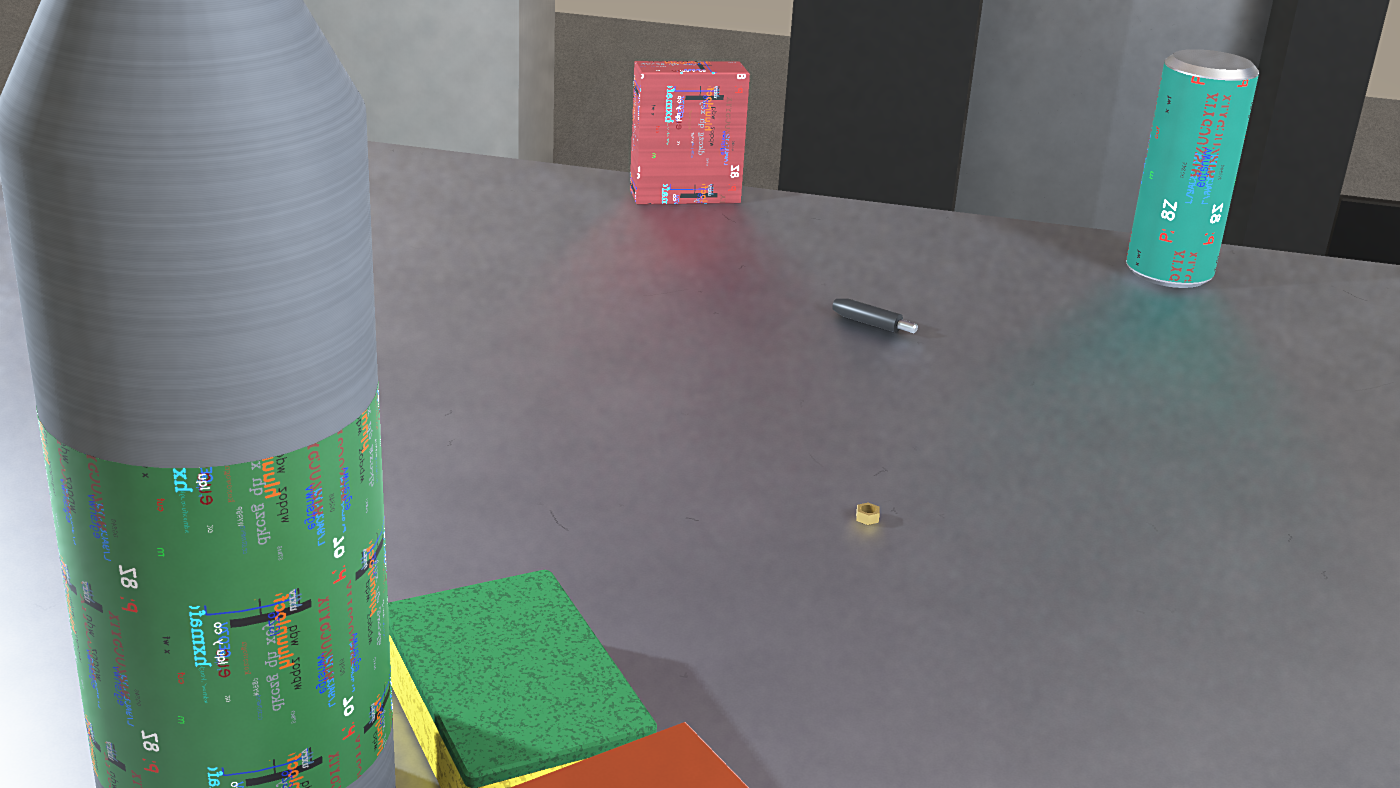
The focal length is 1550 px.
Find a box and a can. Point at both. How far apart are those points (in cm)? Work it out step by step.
Box: pixel (688, 132), depth: about 99.8 cm
Can: pixel (1191, 166), depth: about 89.9 cm
Offset in the image plane: about 29.5 cm
Depth offset = 99.8 - 89.9 = 9.9 cm
Total distance = sqrt(offset in the image plane^2 + depth offset^2) = sqrt(29.5^2 + 9.9^2) = 31.1 cm
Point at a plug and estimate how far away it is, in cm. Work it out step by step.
Pixel: (873, 315)
Edge pixels: (833, 303), (916, 328)
Span in the image = sqrt((916 - 833)^2 + (328 - 303)^2) = 87 px
Real span: about 5.0 cm
Distance from the camera = focal length * real span / span in the image = 1550 * 5.0 / 87 = 89.1 cm
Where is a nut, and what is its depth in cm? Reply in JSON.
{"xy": [867, 513], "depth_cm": 67.0}
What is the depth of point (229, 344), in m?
0.37
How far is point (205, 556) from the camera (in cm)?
39.2
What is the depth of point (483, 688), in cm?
51.0
